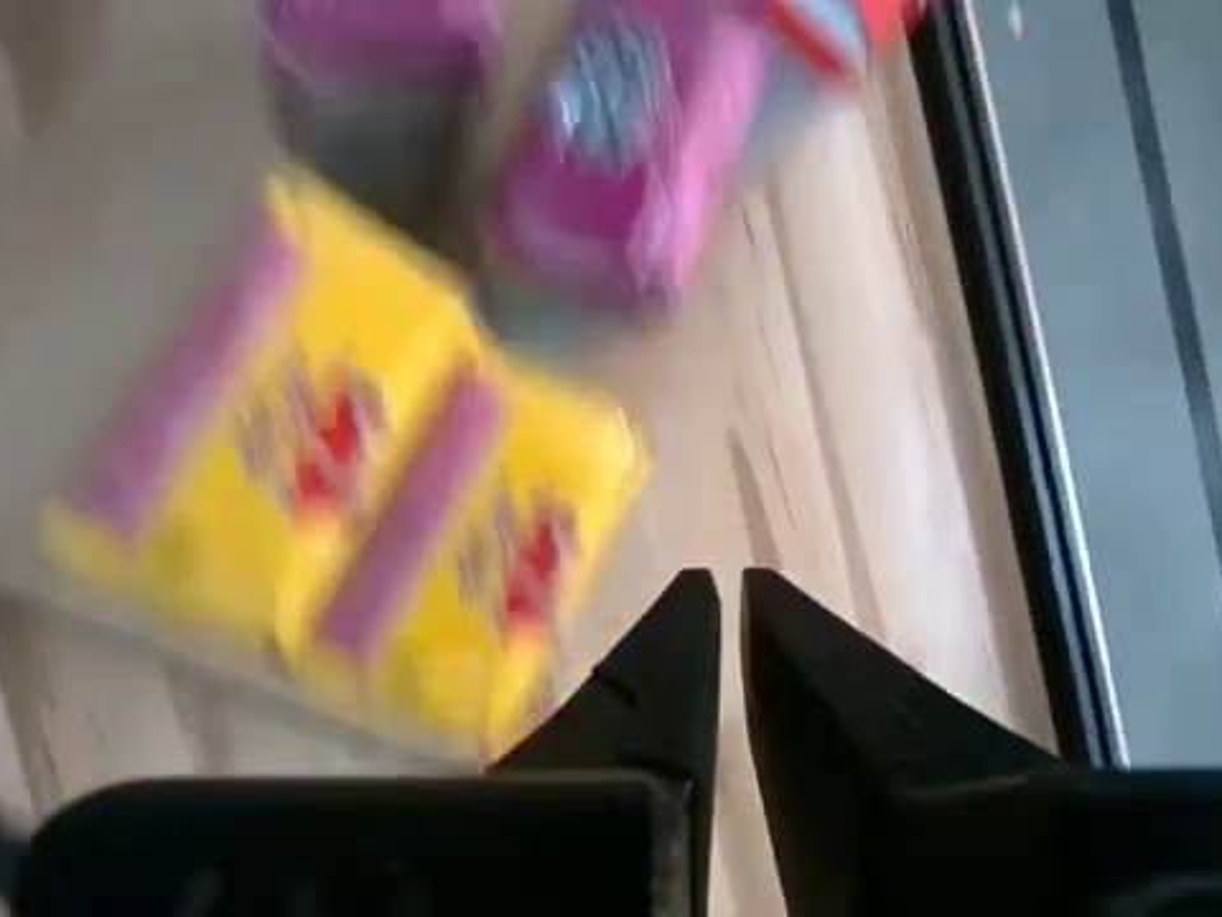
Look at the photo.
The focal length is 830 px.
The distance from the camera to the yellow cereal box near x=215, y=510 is 12.7 centimeters.
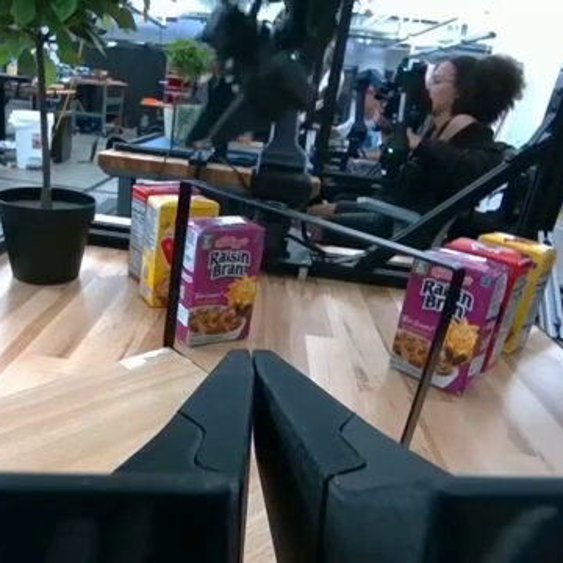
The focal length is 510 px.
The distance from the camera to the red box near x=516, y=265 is 49.3 centimeters.
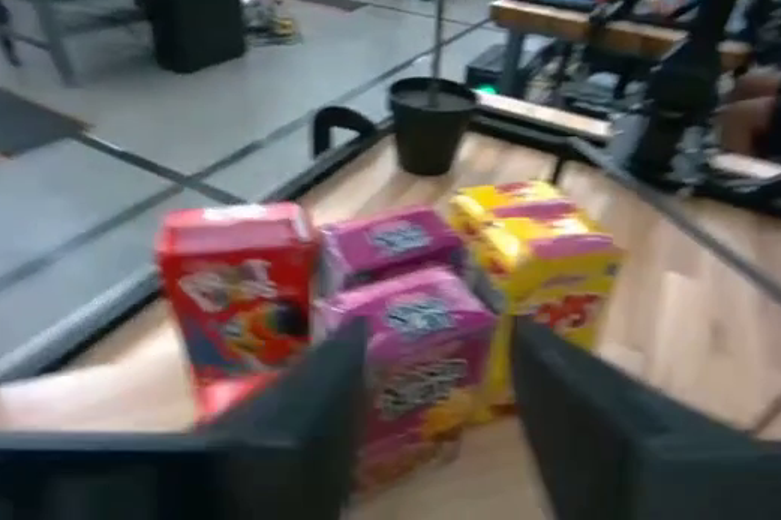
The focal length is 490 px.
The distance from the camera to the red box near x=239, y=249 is 24.5 centimeters.
